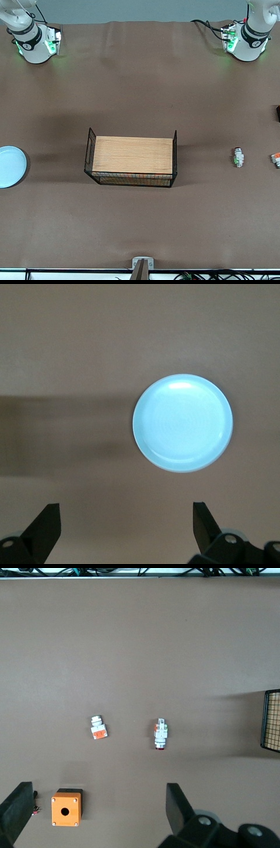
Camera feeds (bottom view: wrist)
The red button at (160, 734) within 24 inches of the fingers' ends?
A: No B: Yes
B
